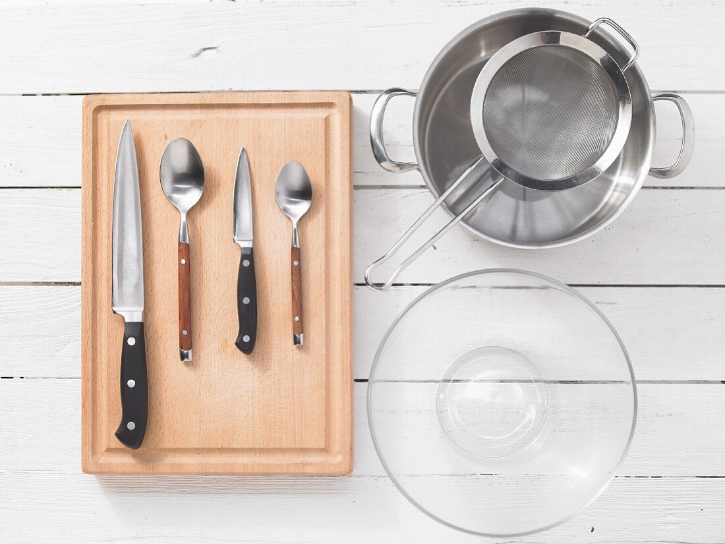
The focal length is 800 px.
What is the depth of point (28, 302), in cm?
82.8
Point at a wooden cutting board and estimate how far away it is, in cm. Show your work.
Location: (220, 376)
Endpoints: (223, 95), (226, 472)
Size in the image = sqrt((226 - 223)^2 + (472 - 95)^2) = 377 px
True size ≈ 37.8 cm
Distance from the camera = focal length * true size / size in the image = 800 * 37.8 / 377 = 80.2 cm
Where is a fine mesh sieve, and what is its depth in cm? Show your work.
Location: (538, 120)
Endpoints: (367, 270), (632, 40)
Size in the image = sqrt((632 - 367)^2 + (270 - 40)^2) = 351 px
True size ≈ 33.1 cm
Distance from the camera = focal length * true size / size in the image = 800 * 33.1 / 351 = 75.4 cm
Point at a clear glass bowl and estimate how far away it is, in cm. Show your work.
Location: (502, 401)
Endpoints: (368, 393), (635, 411)
Size in the image = sqrt((635 - 368)^2 + (411 - 393)^2) = 268 px
True size ≈ 26.3 cm
Distance from the camera = focal length * true size / size in the image = 800 * 26.3 / 268 = 78.5 cm
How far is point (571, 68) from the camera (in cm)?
75.2
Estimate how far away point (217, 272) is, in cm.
79.9
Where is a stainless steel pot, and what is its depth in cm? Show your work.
Location: (512, 198)
Endpoints: (375, 104), (677, 174)
Size in the image = sqrt((677 - 375)^2 + (174 - 104)^2) = 310 px
True size ≈ 30.0 cm
Distance from the camera = focal length * true size / size in the image = 800 * 30.0 / 310 = 77.4 cm
